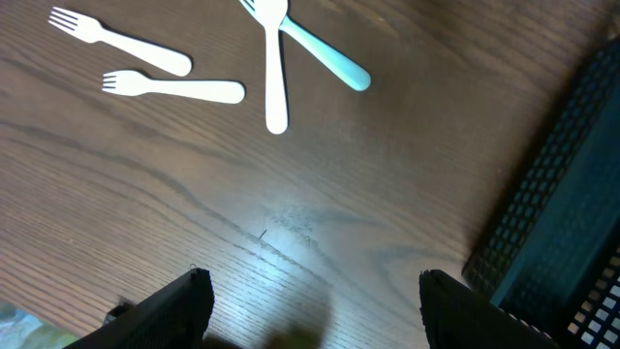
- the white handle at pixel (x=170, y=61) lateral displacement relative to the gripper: 6 inches left
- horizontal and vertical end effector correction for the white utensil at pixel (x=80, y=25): 10 inches left; 3 inches up
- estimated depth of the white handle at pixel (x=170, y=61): 13 inches
